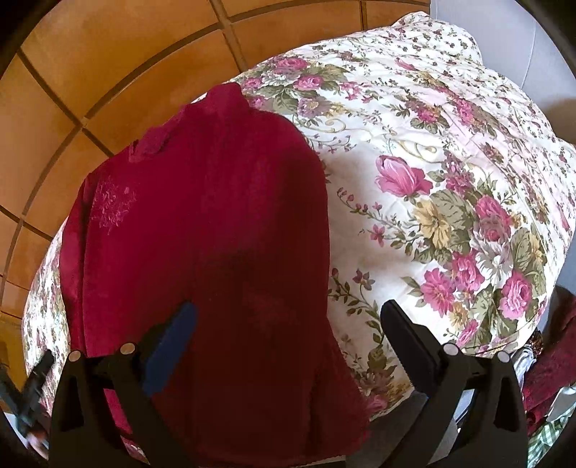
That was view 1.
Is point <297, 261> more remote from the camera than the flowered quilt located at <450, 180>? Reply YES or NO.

NO

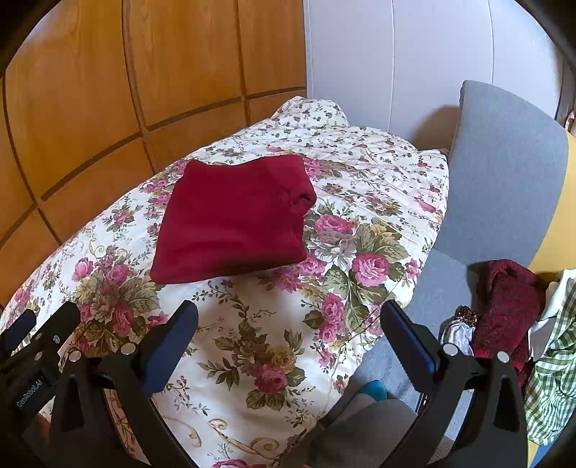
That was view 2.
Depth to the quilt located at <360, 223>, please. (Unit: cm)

32.4

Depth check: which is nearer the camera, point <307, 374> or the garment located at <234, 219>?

point <307, 374>

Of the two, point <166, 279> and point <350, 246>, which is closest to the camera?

point <166, 279>

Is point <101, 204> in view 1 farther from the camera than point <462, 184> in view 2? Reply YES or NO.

NO

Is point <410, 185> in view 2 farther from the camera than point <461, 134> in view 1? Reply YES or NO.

YES

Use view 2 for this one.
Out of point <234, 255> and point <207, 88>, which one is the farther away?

point <207, 88>

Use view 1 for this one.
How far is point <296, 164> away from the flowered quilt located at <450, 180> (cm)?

18.3

